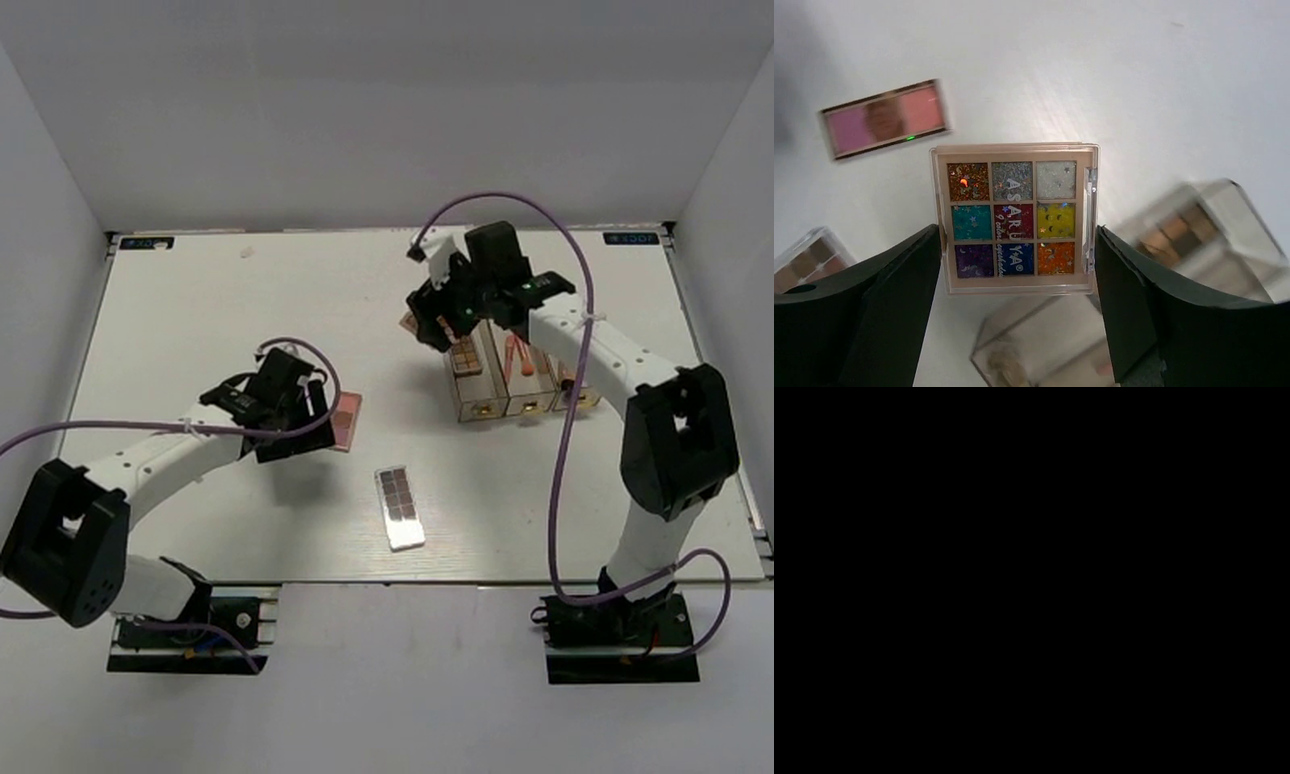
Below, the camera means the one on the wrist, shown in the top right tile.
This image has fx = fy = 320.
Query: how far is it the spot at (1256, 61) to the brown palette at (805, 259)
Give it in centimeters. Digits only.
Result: 43.6
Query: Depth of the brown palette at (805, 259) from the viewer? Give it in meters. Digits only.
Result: 0.274
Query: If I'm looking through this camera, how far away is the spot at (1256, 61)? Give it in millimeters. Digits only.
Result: 278
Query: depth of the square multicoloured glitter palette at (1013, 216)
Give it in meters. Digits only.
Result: 0.140
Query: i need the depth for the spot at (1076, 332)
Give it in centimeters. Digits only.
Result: 28.5
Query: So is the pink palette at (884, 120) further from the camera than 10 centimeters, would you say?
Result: yes
